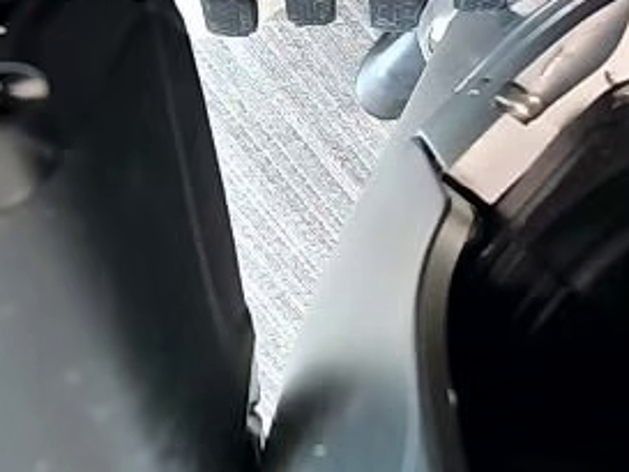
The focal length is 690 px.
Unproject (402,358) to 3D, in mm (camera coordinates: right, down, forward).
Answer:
(9, 12, 73)

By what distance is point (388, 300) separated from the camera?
81mm

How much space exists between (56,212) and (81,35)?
0.013m

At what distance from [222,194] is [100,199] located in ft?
0.083

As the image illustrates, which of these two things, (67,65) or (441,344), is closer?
(67,65)

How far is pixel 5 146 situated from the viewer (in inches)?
1.84

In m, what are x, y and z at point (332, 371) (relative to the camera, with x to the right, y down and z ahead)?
(0.002, 0.015, 0.079)

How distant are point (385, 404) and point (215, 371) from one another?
0.056 feet

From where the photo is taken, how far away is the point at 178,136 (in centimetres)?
6.4

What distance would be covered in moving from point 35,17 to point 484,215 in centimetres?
6.1

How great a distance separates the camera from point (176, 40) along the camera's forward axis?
2.55 inches

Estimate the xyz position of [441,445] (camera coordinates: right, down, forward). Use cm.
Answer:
(1.1, 1.9, 6.5)

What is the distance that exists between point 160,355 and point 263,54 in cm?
58.8

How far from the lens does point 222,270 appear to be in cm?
7.2

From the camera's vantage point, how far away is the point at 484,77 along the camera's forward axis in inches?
4.97

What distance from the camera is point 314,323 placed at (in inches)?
3.57

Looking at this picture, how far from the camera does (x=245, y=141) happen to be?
2.168 feet

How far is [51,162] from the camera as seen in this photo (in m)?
0.049
